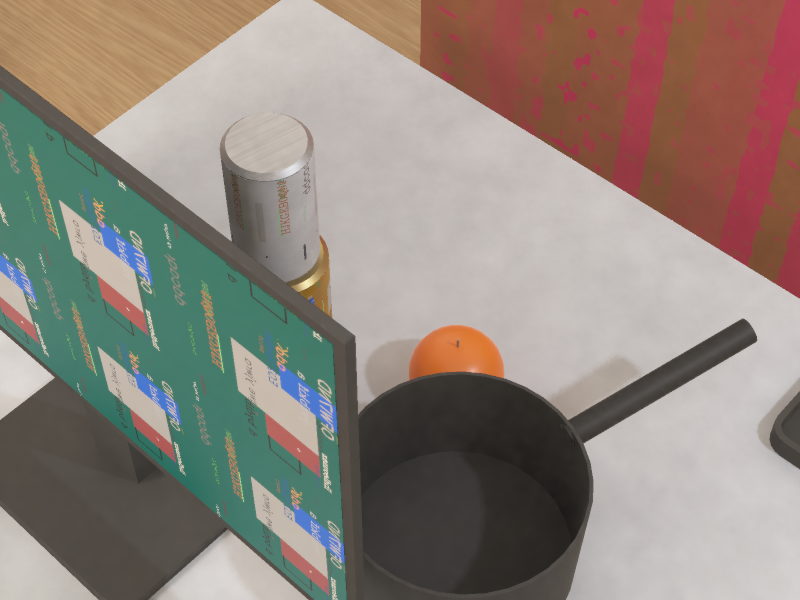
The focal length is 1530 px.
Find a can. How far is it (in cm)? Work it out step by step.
Position in the image: (272, 192)
Edges: (226, 200), (316, 194)
Size in the image = sqrt((316 - 226)**2 + (200 - 194)**2) = 90 px
Actual size ~ 6.4 cm
Distance = focal length * actual size / size in the image = 1530 * 6.4 / 90 = 108.8 cm
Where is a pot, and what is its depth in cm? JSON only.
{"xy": [491, 480], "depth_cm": 129.5}
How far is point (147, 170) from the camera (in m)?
1.516
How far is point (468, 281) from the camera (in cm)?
143.1
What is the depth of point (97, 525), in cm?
126.2
